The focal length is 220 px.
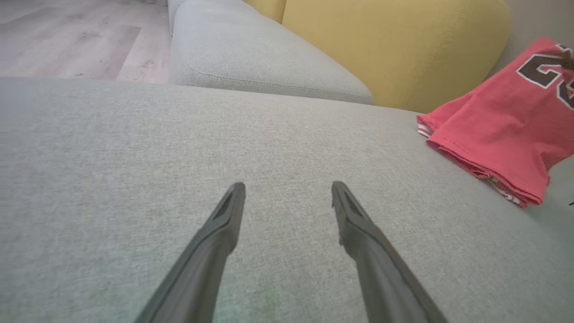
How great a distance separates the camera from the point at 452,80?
62.5cm

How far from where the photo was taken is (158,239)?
117 mm

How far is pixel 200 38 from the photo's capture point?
562 mm

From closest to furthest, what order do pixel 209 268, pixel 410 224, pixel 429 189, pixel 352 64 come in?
pixel 209 268, pixel 410 224, pixel 429 189, pixel 352 64

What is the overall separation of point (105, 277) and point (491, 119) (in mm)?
439

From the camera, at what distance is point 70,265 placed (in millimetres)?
98

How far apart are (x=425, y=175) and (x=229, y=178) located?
214mm

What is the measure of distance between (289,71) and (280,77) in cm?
3.8

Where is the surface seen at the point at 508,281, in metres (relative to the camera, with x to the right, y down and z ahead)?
(0.179, 0.089, 0.166)

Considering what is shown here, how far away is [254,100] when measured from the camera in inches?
11.54

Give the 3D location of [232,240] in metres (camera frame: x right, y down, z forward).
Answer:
(-0.021, 0.027, 0.085)

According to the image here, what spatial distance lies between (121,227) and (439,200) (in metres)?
0.260

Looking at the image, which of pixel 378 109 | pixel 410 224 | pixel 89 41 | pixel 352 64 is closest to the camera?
pixel 410 224

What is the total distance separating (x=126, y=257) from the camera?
0.352ft

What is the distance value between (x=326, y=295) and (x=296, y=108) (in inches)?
9.43

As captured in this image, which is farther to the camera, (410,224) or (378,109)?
(378,109)

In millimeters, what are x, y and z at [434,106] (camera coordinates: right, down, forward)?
(460, -202, 671)

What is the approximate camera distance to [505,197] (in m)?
0.269

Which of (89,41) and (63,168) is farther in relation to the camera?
(89,41)

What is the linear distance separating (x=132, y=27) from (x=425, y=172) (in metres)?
2.294

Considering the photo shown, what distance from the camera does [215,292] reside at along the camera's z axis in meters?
0.070

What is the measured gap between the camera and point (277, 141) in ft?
0.707
